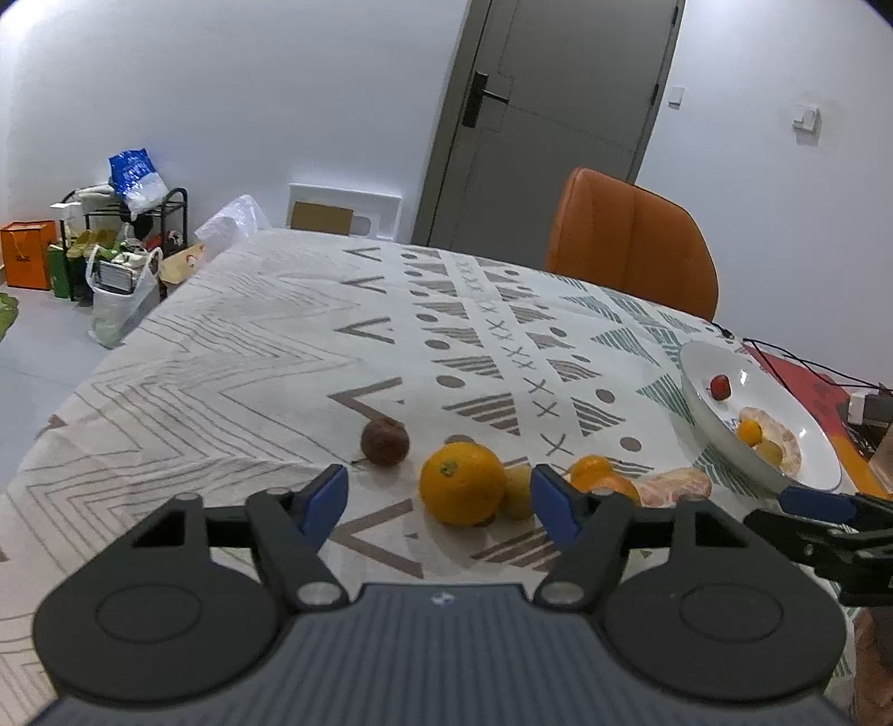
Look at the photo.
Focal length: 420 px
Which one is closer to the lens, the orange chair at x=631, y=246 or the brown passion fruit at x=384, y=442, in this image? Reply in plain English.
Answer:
Of the orange chair at x=631, y=246 and the brown passion fruit at x=384, y=442, the one in front from the camera's view is the brown passion fruit.
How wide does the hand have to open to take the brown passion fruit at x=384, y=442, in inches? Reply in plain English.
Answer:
The span of the brown passion fruit at x=384, y=442 from edge to edge is 0.9 inches.
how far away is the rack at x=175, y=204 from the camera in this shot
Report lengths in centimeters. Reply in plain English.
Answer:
From the lens, the rack at x=175, y=204 is about 135.3 centimeters away.
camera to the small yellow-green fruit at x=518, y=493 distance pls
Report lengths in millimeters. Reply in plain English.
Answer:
The camera is separated from the small yellow-green fruit at x=518, y=493 by 186 millimeters.
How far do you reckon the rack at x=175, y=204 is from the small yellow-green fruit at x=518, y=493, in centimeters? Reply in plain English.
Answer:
From the rack at x=175, y=204 to the small yellow-green fruit at x=518, y=493 it is 179.5 centimeters.
